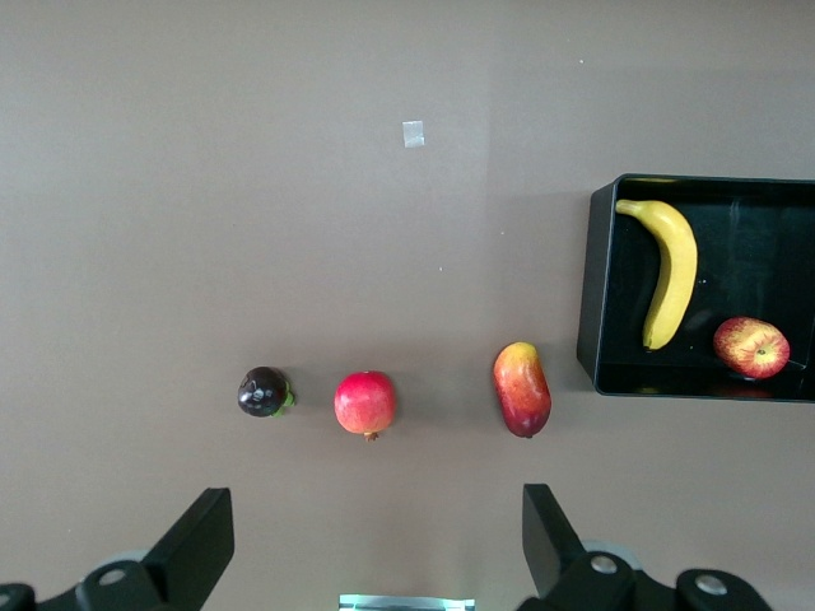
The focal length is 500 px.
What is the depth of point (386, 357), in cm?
65.1
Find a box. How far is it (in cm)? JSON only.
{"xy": [754, 223], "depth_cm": 61.0}
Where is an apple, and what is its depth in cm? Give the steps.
Pixel: (751, 346)
Opposite edges: (738, 372), (764, 321)
Size in pixels = √((764 − 738)² + (372 − 321)²) = 57 px
Actual size ≈ 6.7 cm
Depth = focal length × actual size / size in pixels = 500 × 6.7 / 57 = 58.8 cm
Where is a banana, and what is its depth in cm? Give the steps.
Pixel: (666, 223)
Opposite edges: (650, 200), (677, 329)
Size in pixels = √((677 − 650)² + (329 − 200)²) = 132 px
Actual size ≈ 16.0 cm
Depth = focal length × actual size / size in pixels = 500 × 16.0 / 132 = 60.6 cm
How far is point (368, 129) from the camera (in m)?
0.599
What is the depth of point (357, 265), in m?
0.629
